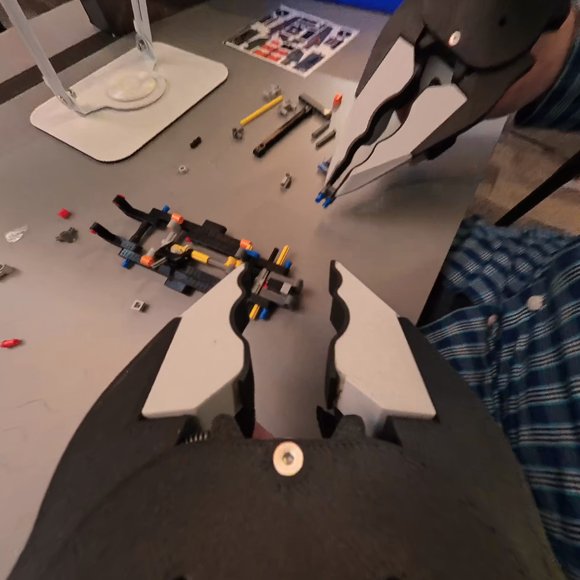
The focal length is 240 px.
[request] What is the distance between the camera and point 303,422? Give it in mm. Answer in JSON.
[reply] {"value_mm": 172}
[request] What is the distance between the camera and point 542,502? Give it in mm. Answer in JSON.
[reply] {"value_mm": 127}
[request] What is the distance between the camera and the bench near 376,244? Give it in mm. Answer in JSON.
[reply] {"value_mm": 230}
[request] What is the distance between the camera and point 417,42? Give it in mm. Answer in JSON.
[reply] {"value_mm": 163}
